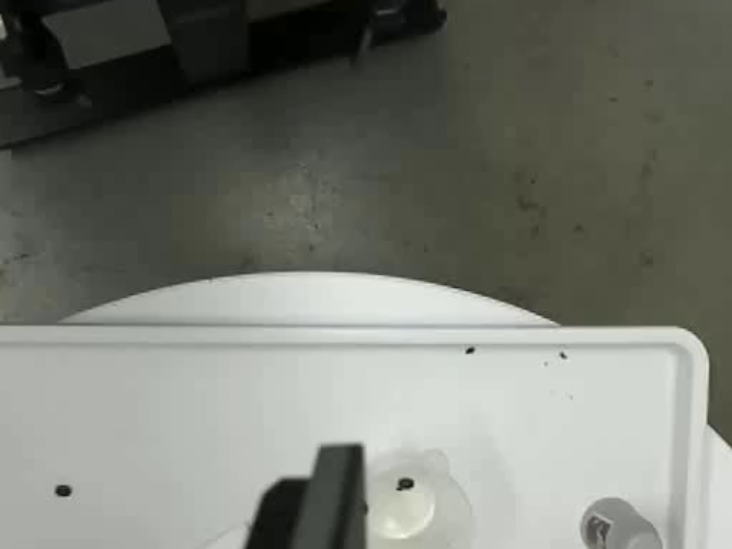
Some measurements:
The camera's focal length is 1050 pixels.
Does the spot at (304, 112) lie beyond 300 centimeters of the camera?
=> No
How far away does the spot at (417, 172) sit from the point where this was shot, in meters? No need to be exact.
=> 1.62 meters or so.
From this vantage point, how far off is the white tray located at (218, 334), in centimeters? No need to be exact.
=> Around 74 centimeters.
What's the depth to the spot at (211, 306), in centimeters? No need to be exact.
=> I'd estimate 75 centimeters.
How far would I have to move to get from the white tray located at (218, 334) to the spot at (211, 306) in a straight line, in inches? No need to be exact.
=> Close to 1 inch.
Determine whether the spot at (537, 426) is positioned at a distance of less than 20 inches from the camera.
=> No
